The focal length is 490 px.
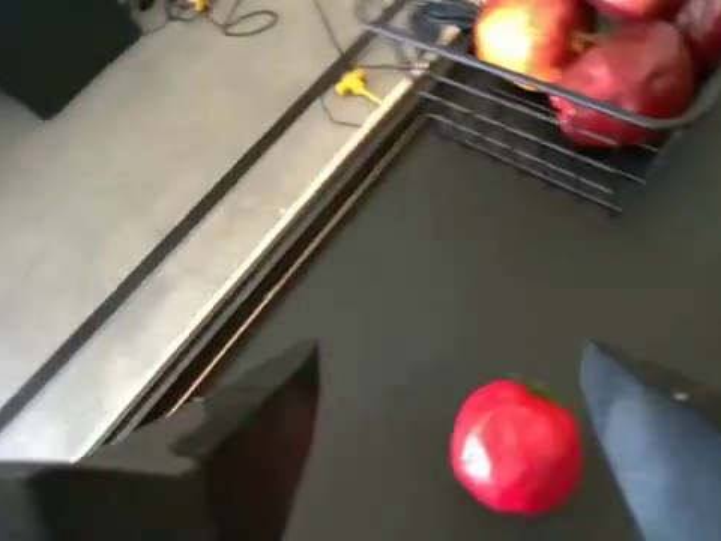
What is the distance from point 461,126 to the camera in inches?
15.52

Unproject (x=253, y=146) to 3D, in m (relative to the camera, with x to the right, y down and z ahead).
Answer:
(-0.382, -0.448, 1.808)

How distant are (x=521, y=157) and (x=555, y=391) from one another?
0.18m

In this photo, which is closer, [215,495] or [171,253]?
[215,495]

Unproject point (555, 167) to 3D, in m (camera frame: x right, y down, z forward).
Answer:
(0.145, -0.077, 0.349)

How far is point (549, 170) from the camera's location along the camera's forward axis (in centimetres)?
35.2

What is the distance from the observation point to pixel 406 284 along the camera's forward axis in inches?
13.92

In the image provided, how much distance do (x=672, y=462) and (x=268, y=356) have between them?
0.32 metres

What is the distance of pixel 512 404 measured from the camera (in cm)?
23.5

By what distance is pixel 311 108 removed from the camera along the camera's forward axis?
1.81 meters

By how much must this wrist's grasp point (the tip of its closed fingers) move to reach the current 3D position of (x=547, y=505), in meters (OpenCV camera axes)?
(0.069, 0.094, 0.118)

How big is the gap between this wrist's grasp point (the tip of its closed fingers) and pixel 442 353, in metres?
0.22

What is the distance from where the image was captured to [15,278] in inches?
76.61

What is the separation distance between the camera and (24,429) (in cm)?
163.8

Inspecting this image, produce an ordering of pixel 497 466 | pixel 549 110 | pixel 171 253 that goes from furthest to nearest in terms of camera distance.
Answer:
pixel 171 253 > pixel 549 110 > pixel 497 466

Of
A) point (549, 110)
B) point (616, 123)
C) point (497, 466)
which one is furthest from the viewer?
point (549, 110)

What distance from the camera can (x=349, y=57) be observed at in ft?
6.10

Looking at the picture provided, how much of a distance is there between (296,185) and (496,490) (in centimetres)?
153.4

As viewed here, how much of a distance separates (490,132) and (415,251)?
118 millimetres

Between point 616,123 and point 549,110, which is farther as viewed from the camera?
point 549,110

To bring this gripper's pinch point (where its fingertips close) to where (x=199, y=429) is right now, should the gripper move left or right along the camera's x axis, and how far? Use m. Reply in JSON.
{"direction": "left", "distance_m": 0.043}

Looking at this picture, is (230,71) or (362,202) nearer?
(362,202)

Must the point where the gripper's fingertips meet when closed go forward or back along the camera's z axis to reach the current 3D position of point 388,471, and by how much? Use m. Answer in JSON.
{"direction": "forward", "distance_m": 0.195}

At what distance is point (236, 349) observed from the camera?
0.38 m

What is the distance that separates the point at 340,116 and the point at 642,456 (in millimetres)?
1763

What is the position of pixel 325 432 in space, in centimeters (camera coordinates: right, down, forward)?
(-2.3, 10.8, 32.8)

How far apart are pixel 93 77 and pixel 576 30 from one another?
8.161 feet
